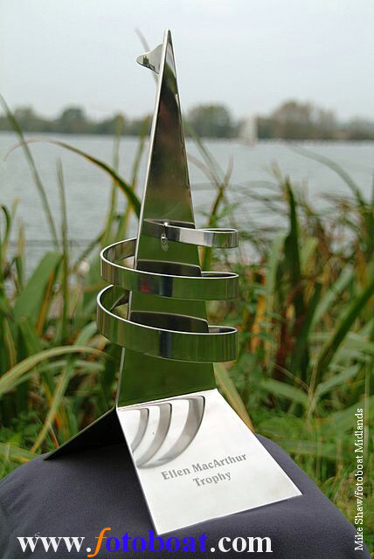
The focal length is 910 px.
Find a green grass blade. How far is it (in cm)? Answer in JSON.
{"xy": [101, 166], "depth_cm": 98.9}
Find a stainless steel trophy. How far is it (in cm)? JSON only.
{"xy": [176, 348], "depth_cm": 62.5}
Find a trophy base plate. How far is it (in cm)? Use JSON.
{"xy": [199, 460], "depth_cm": 63.2}
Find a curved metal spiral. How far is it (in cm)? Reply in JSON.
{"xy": [172, 286], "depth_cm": 63.1}
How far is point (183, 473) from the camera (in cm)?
61.9
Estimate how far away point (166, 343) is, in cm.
62.6
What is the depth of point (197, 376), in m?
0.687
